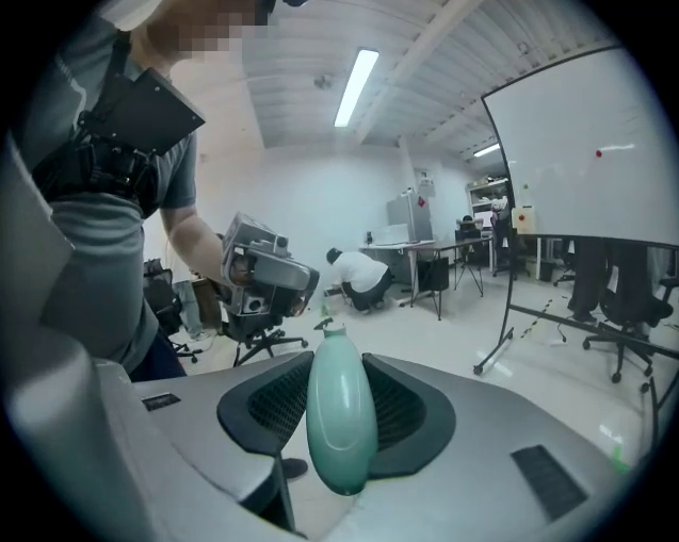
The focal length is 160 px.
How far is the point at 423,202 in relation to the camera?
2.54 meters

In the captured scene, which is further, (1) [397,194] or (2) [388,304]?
(1) [397,194]

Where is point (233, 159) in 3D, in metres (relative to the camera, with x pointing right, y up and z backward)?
(-1.896, 2.011, -2.224)

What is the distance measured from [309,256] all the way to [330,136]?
7.820ft

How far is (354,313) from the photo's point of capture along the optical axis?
209.9 centimetres

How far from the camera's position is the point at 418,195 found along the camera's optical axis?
8.098 feet

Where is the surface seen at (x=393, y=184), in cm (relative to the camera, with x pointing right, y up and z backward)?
(112.6, 177.8, -299.5)

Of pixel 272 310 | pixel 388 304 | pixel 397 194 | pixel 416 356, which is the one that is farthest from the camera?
pixel 397 194

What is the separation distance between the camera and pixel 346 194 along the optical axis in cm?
278.4

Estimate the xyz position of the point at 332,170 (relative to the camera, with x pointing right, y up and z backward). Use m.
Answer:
(-0.133, 1.839, -2.667)

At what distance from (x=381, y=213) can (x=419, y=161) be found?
1578 mm

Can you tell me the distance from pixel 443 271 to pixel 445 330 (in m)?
1.18

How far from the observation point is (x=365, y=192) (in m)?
2.86

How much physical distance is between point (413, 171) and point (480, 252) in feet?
8.33

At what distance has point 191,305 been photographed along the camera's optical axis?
1.68 metres

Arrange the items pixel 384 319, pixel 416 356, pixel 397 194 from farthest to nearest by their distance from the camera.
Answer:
pixel 397 194 > pixel 384 319 > pixel 416 356

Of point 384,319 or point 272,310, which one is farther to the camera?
point 384,319

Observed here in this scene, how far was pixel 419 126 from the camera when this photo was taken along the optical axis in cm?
237.0

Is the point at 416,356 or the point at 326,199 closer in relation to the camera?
the point at 416,356

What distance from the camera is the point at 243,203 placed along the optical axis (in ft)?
7.84

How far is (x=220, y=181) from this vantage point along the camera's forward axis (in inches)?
87.72

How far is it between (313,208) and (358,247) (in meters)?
1.08

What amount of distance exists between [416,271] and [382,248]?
54.8 cm
